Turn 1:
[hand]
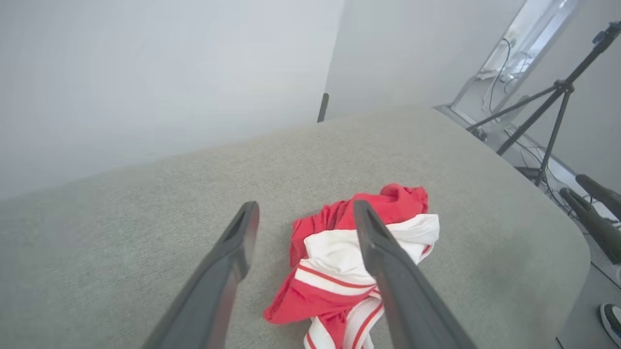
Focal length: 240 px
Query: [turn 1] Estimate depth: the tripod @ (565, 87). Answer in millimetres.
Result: about 874 mm
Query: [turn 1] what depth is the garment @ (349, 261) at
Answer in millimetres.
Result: about 199 mm
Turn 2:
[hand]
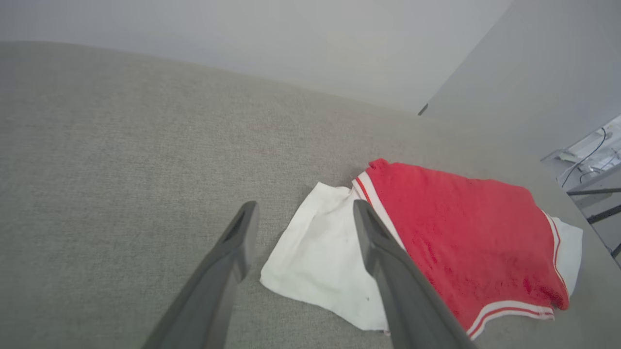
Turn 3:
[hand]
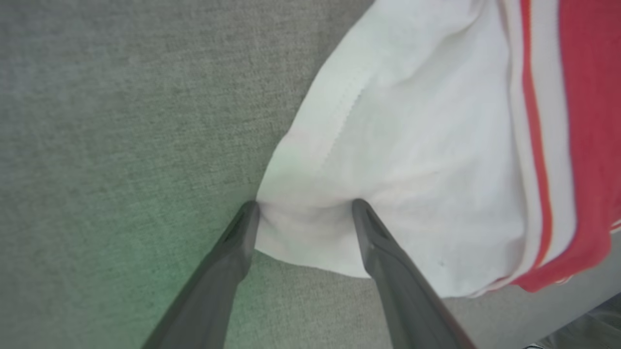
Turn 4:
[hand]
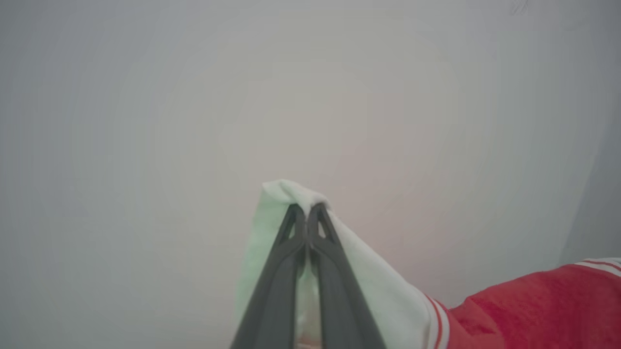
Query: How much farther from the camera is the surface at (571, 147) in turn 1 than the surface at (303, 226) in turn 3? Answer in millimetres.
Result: 1195 mm
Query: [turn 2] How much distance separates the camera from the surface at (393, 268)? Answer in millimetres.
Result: about 69 mm
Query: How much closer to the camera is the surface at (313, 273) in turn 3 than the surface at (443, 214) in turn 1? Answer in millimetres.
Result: 257 mm
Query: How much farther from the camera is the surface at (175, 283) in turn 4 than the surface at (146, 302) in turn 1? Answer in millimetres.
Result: 41 mm
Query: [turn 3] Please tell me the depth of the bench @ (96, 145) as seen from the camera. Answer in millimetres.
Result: about 73 mm
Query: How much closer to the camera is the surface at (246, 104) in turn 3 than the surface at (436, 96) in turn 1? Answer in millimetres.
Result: 1152 mm
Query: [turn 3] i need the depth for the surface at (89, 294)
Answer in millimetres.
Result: about 83 mm
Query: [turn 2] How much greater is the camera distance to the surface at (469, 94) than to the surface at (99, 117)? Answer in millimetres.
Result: about 566 mm
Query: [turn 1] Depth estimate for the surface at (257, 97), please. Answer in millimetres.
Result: about 601 mm
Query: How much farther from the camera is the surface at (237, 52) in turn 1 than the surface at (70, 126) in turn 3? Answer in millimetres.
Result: 416 mm
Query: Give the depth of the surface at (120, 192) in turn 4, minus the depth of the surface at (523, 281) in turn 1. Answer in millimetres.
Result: -83 mm
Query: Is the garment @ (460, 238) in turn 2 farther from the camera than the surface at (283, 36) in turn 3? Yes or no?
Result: yes
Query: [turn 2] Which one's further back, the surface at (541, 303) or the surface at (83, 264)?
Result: the surface at (541, 303)
